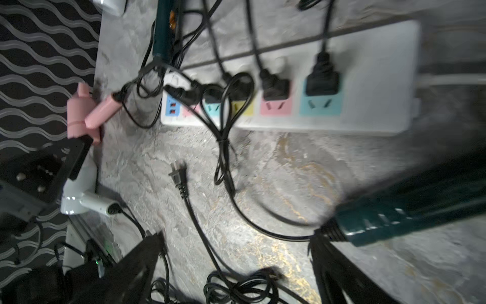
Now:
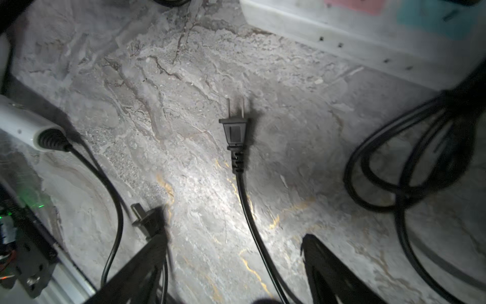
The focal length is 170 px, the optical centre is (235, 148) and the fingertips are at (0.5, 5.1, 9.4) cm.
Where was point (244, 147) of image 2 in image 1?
[183, 183]
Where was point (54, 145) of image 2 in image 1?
[114, 211]
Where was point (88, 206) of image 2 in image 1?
[133, 242]
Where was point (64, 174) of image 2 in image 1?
[121, 227]
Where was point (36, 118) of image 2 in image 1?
[107, 199]
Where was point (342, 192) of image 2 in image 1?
[227, 192]
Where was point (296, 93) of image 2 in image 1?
[198, 149]
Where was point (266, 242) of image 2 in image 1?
[206, 234]
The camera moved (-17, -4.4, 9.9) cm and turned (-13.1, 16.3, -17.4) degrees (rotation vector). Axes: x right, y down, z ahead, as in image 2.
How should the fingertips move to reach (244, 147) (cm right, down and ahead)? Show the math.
In image 1: (183, 183)
Lens distortion: small
With the camera's turn undone = (183, 183) rotated by (13.1, -16.3, 17.4) degrees = (121, 119)
Shift in x = 121 − 244 = -123 px
Pixels from centre = 121 − 235 = -114 px
Depth = (focal length × move right − pixels from centre × move ahead) ÷ shift = (170 × (-17) − (-114) × 9.9) ÷ (-123) = (-2890 − (-1128.6)) ÷ (-123) = -1761.4 ÷ (-123) = 14.3 cm
Right of the camera = (x − centre x) × depth ÷ focal length = (244 − 235) × 14.3 ÷ 170 = 0.8 cm
Down from the camera = (y − centre y) × depth ÷ focal length = (147 − 148) × 14.3 ÷ 170 = -0.1 cm
Offset = (right, down, depth) − fingertips = (0.8, -0.1, 14.3) − (0.5, 5.1, 9.4) = (0.3, -5.2, 4.9) cm
Would closing now pinch that exact spot? no
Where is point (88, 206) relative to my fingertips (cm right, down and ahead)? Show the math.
In image 1: (133, 242)
Lens distortion: small
With the camera's turn undone = (133, 242) rotated by (13.1, -16.3, 17.4) degrees = (41, 167)
Shift in x = 41 − 88 = -47 px
Pixels from centre = 41 − 235 = -194 px
Depth = (focal length × move right − pixels from centre × move ahead) ÷ shift = (170 × (-17) − (-194) × 9.9) ÷ (-47) = (-2890 − (-1920.6)) ÷ (-47) = -969.4 ÷ (-47) = 20.6 cm
Right of the camera ≈ -17.7 cm
Down from the camera ≈ 6.5 cm
Offset = (right, down, depth) − fingertips = (-17.7, 6.5, 20.6) − (0.5, 5.1, 9.4) = (-18.2, 1.4, 11.2) cm
Would closing now pinch that exact spot? no
